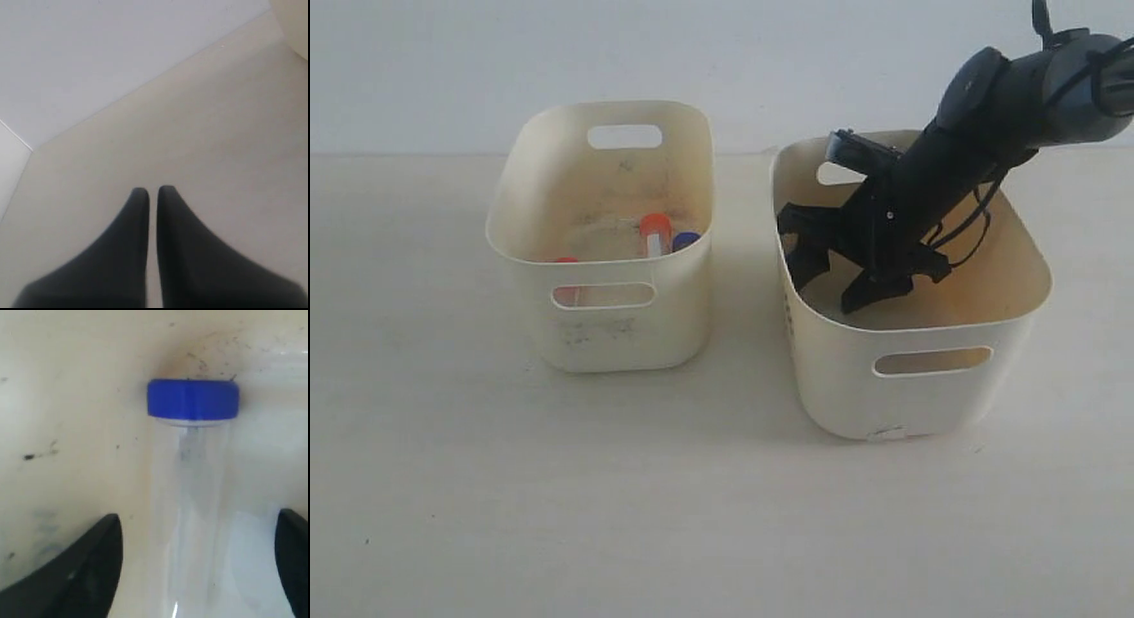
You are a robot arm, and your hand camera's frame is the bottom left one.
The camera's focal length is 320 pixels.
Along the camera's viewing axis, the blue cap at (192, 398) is 4 inches out.
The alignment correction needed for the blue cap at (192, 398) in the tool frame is 0 inches left and 2 inches up.
